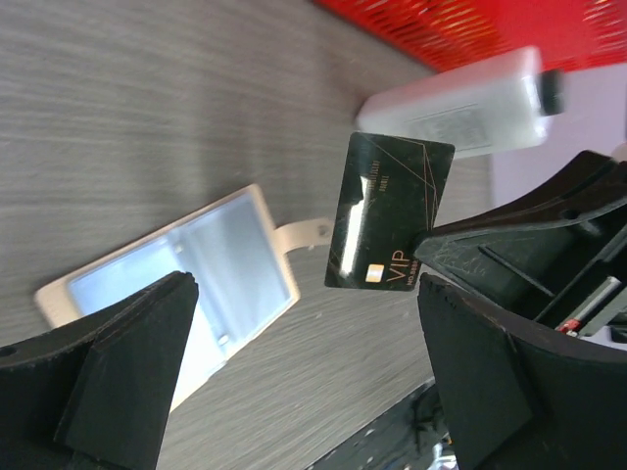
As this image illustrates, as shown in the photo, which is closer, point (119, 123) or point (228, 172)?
point (119, 123)

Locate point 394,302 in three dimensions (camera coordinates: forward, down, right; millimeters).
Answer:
(444, 75, 92)

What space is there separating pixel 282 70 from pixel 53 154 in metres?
0.192

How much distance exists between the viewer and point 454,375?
0.113m

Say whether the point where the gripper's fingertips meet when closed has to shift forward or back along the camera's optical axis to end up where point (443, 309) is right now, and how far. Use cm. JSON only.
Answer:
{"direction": "back", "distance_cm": 2.7}

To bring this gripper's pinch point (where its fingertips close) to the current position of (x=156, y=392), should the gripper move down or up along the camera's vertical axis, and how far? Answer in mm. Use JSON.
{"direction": "down", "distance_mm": 27}

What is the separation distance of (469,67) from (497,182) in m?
0.468

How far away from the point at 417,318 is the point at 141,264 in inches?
14.08

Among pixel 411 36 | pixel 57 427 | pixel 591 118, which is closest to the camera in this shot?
pixel 57 427

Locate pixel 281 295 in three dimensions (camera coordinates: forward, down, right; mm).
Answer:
(311, 47, -27)

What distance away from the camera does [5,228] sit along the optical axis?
0.182m

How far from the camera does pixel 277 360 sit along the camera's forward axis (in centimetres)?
30.8

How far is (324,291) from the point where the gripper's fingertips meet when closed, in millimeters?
206

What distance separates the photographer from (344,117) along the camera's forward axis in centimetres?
38.4

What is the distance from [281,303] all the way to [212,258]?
0.075 m

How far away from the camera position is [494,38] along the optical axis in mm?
420

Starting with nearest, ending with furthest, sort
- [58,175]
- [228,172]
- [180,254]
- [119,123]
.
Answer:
[58,175] → [119,123] → [180,254] → [228,172]

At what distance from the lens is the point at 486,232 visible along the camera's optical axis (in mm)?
200

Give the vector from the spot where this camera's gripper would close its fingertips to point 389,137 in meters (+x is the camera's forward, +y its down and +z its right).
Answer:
(0.030, -0.065, 0.038)

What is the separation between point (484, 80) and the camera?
30.7cm

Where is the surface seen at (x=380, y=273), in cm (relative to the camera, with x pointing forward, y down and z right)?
(21.0, 2.0, 3.6)

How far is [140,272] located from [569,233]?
241mm

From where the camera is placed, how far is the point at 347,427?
1.221ft

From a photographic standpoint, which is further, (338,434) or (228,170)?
(338,434)

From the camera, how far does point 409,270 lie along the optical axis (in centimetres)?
21.1

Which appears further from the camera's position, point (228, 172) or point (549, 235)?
point (228, 172)
